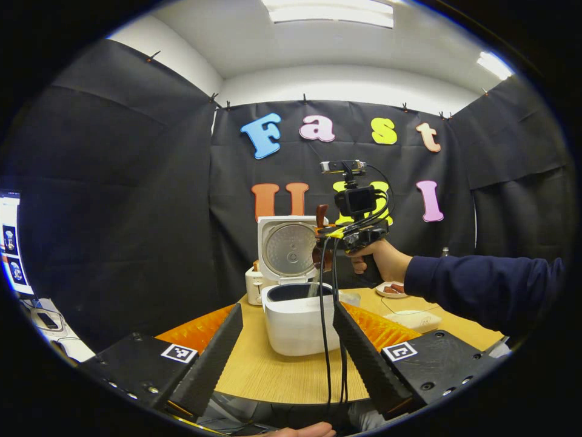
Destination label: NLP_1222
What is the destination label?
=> The destination label is NLP_1222.
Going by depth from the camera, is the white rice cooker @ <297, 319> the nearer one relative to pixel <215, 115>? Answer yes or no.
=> yes
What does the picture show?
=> A fisheye view shows a white rice cooker with its lid open on a wooden table, a person's hand holding a camera-mounted device, and colorful letters on a black curtain behind.
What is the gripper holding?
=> Nothing, its jaws are open
